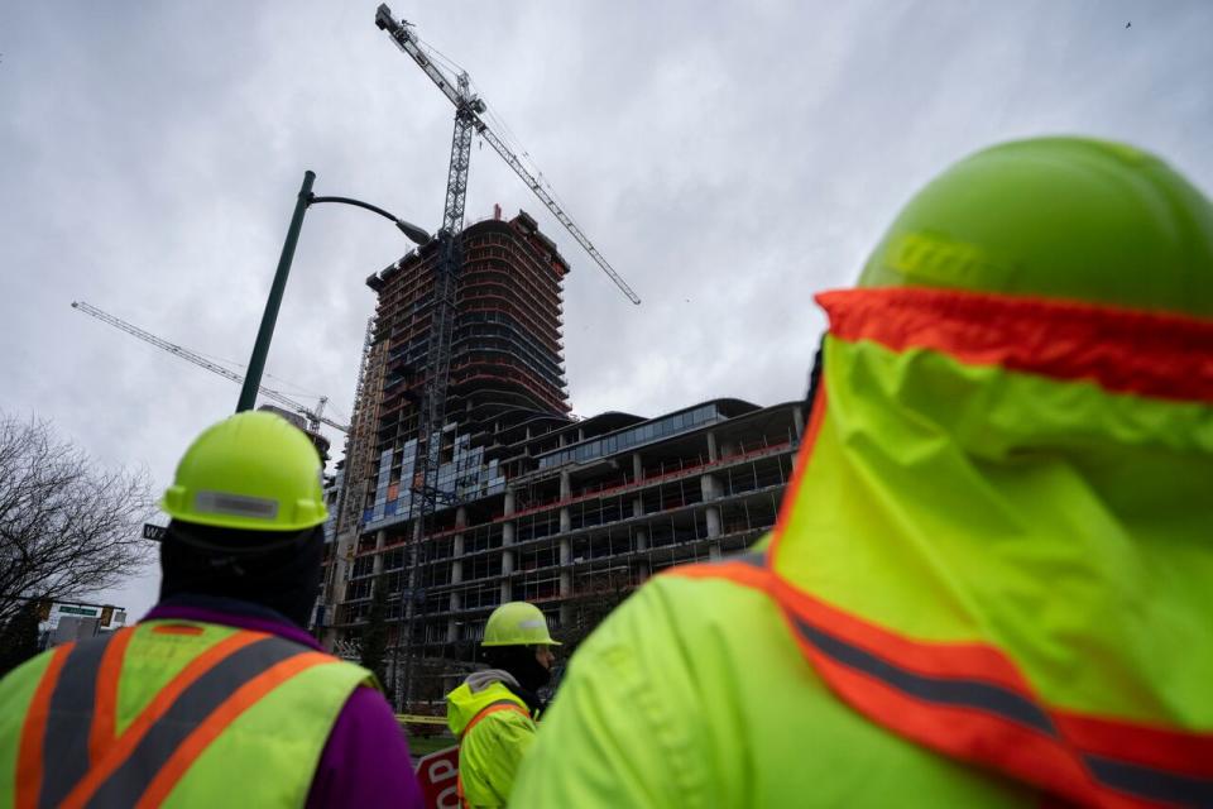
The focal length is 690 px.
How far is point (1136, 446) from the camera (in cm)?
61.2
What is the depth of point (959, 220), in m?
0.670
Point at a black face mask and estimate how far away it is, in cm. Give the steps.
Location: (244, 566)
Edges: (161, 556), (320, 575)
Size in the image = sqrt((320 - 161)^2 + (575 - 556)^2) = 160 px
Actual size ≈ 24.5 cm
Depth = focal length * actual size / size in the image = 690 * 24.5 / 160 = 105.7 cm
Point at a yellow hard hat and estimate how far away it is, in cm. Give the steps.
Location: (249, 477)
Edges: (173, 480), (320, 473)
Size in the image = sqrt((320 - 173)^2 + (480 - 473)^2) = 147 px
Actual size ≈ 23.7 cm
Depth = focal length * actual size / size in the image = 690 * 23.7 / 147 = 111.2 cm
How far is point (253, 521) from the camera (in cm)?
108.1
